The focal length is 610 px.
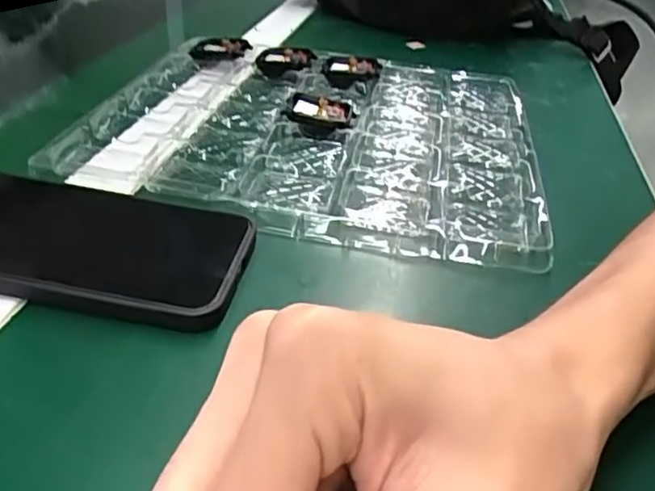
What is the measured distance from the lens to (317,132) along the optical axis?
40.4 cm

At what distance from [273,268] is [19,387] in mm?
118

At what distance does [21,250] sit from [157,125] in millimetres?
165

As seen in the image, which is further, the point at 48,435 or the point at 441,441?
the point at 48,435

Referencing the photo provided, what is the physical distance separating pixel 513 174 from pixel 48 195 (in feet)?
0.89

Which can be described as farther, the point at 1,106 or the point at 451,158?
the point at 1,106

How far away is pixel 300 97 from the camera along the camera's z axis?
0.42 meters

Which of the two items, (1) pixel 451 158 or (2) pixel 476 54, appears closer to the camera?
(1) pixel 451 158

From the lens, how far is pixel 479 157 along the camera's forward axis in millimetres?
405

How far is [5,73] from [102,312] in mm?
816

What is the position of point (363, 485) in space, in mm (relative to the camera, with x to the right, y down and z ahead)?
(8, 54, 137)

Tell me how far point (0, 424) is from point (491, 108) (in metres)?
0.40

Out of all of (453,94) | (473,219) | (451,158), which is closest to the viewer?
(473,219)

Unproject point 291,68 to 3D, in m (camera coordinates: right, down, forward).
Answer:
(-0.029, -0.141, 0.487)

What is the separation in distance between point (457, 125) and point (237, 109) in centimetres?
16.1

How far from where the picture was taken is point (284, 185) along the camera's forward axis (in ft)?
1.16

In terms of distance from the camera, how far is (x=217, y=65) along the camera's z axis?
0.51m

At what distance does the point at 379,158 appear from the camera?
390 mm

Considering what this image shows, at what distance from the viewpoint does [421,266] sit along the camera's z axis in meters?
0.30

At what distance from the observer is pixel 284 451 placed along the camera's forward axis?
0.12 m

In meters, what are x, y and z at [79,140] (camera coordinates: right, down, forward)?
(-0.151, -0.064, 0.373)

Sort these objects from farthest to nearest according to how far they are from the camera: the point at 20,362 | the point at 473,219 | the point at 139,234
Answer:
the point at 473,219
the point at 139,234
the point at 20,362

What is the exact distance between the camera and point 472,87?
50.2cm
